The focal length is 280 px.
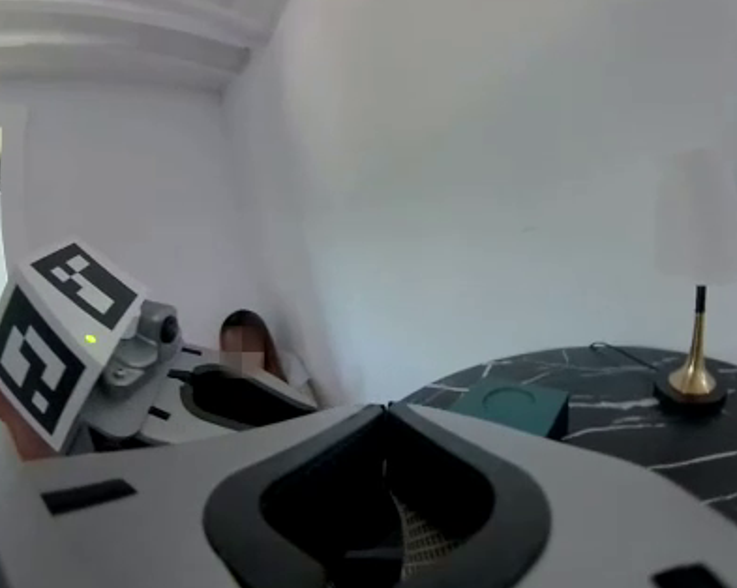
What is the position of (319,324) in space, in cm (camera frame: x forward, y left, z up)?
(115.1, 19.8, -12.6)

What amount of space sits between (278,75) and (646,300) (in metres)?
1.42

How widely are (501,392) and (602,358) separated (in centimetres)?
31.1

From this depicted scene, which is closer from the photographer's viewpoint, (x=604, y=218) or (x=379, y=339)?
(x=604, y=218)

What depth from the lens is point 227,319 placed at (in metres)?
1.10

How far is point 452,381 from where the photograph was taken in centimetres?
62.0

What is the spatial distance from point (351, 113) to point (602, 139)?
0.70 m

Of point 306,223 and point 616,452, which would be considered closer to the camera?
point 616,452

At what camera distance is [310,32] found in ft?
2.58

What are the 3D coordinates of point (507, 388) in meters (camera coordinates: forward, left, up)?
(0.419, -0.221, -0.157)

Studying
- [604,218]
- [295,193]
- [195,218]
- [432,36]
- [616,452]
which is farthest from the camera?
[195,218]

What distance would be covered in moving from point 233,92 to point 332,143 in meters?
0.82

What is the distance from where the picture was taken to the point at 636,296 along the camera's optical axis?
18.53 inches

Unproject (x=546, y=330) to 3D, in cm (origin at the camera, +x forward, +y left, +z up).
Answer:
(61.8, -43.4, -9.7)

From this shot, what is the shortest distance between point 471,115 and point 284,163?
29.57 inches

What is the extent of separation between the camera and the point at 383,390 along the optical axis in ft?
3.37

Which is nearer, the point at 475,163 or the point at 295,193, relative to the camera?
the point at 475,163

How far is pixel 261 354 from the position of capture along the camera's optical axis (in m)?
1.17

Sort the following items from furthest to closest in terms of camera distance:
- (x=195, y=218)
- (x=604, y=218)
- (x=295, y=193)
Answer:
1. (x=195, y=218)
2. (x=295, y=193)
3. (x=604, y=218)

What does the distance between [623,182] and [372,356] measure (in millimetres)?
902

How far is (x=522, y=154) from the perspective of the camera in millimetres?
541

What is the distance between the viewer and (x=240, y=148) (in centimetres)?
121.3

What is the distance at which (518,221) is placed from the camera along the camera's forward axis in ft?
1.95
